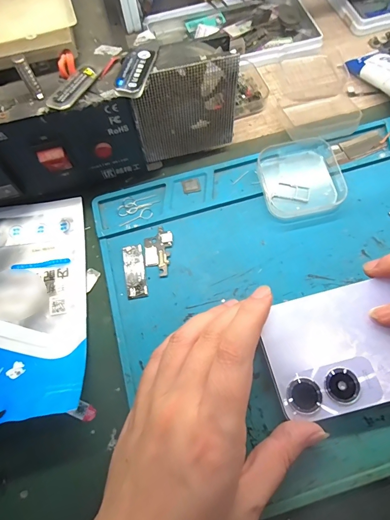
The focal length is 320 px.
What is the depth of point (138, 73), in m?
0.206
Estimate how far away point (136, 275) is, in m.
0.245
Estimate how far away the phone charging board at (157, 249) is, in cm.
25.3
